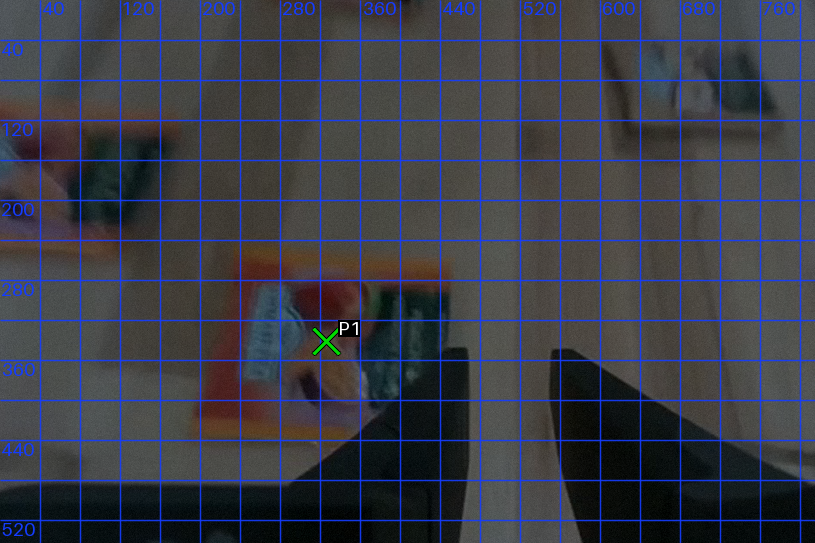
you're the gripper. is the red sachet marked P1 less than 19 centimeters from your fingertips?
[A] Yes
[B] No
[A] Yes
